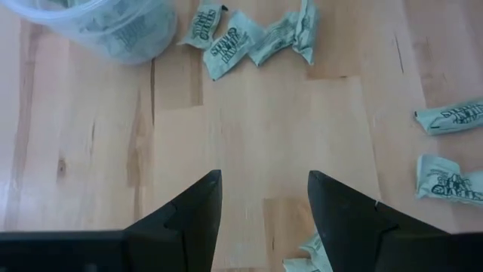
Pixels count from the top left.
tool tip to the green-and-white sachet at column 279, row 37 along axis: 126 millimetres
wrist-cam end effector alignment to the green packet at column 458, row 117: right 144 millimetres; up 11 millimetres
wrist image vertical delta from the tool axis to the green-and-white sachet at column 279, row 37: up 66 millimetres
camera range to the green packet at column 458, row 117: 174 millimetres
the green-and-white sachet at column 279, row 37 left/right of gripper: right
